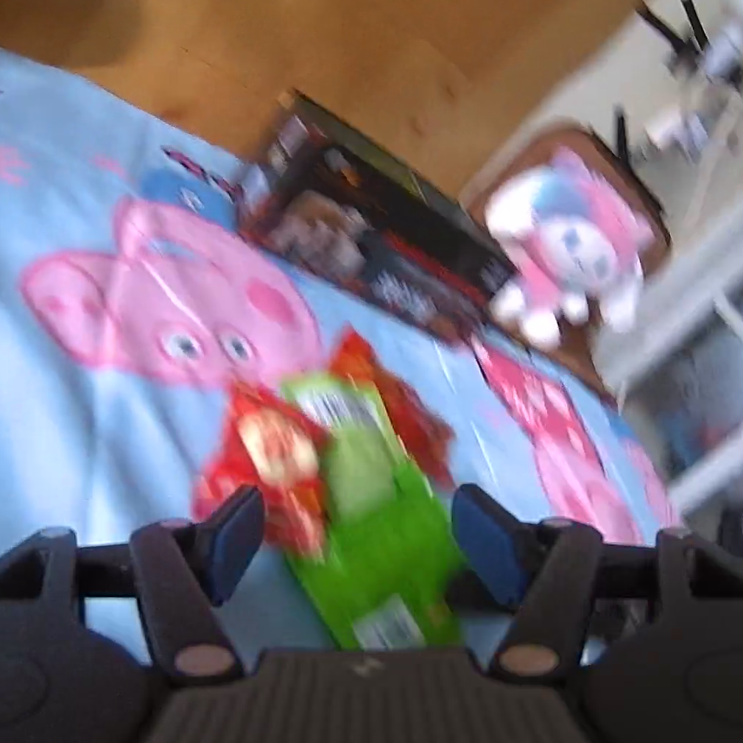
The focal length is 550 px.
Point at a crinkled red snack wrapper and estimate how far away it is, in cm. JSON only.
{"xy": [424, 432], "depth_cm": 28.8}
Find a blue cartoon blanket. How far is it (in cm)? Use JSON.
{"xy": [15, 296], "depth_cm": 16.5}
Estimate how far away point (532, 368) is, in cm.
54.6
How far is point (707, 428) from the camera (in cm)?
70.7
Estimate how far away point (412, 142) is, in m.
0.54
